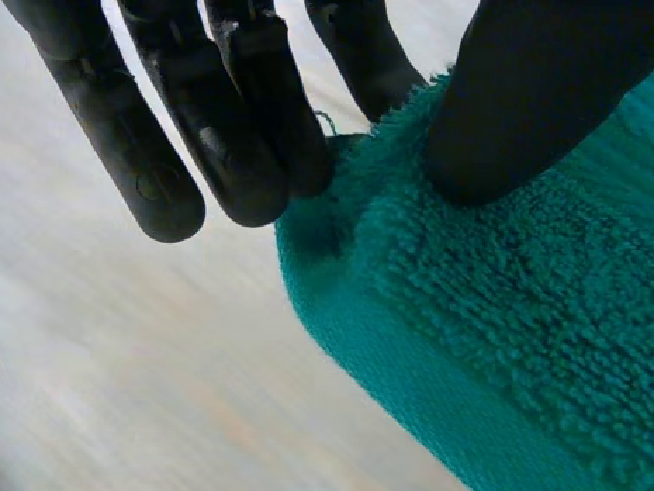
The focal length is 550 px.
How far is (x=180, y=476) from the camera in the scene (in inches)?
21.28

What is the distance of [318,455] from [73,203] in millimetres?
443

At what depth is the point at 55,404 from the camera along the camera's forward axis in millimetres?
602

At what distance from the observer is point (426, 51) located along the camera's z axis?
651 mm

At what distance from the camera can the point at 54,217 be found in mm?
699

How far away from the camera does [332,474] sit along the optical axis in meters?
0.508

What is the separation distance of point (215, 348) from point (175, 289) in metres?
0.088

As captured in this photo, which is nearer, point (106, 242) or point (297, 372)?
point (297, 372)

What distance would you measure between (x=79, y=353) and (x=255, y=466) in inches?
9.68

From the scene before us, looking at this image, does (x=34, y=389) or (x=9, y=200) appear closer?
(x=34, y=389)

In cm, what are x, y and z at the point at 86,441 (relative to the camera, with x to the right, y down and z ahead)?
(-25.3, 20.6, 57.7)

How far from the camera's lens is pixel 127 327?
615 millimetres

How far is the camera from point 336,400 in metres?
0.530

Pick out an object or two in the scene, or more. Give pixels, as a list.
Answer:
- towel (540,313)

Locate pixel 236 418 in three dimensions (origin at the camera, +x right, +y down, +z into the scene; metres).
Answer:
(-0.089, 0.171, 0.547)

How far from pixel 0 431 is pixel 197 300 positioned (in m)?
0.265

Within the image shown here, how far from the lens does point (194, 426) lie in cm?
55.5
